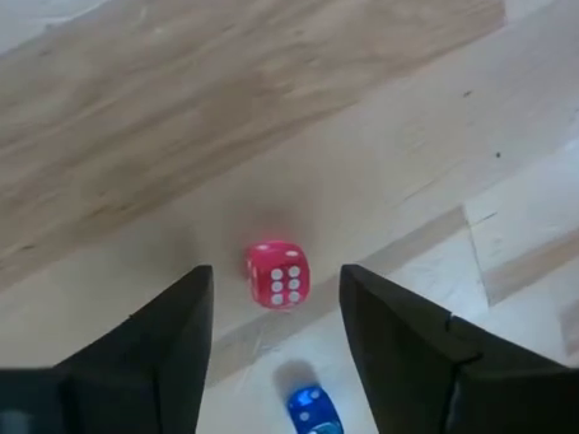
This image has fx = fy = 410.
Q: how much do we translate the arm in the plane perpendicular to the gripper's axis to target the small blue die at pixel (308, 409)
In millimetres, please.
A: right by 10 millimetres, down by 46 millimetres
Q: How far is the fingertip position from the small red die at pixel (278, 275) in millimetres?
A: 6 millimetres
